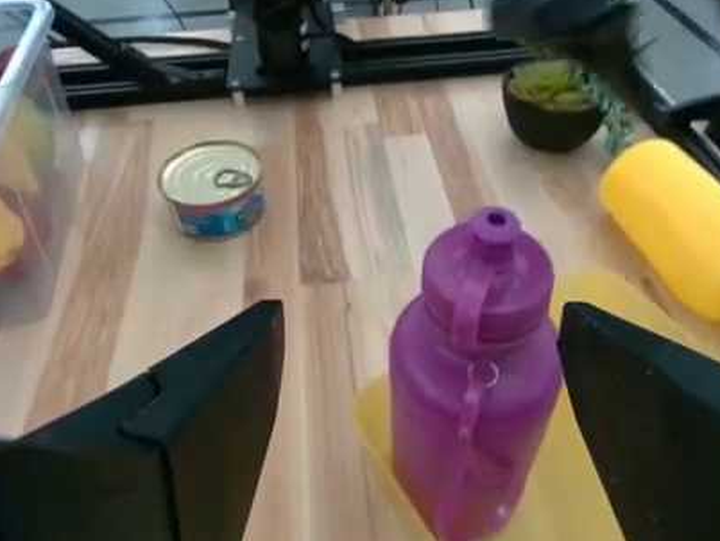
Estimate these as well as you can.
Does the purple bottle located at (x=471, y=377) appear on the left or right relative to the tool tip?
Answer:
Hmm, right.
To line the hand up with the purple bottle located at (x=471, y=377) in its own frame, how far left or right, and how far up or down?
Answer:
It's 2.8 cm to the right and 7.2 cm down.
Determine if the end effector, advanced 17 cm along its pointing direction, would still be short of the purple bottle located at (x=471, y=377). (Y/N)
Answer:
N.
